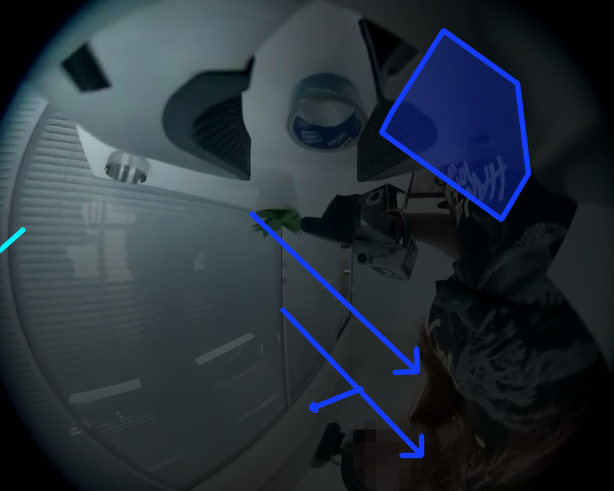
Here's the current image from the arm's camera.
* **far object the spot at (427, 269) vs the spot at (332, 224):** The spot at (427, 269).
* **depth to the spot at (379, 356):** 2462mm.
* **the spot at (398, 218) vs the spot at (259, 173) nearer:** The spot at (398, 218).
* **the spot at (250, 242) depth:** 650mm.
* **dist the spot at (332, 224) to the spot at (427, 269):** 2840mm.
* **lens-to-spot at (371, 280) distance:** 2484mm.
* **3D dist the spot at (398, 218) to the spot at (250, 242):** 607mm.
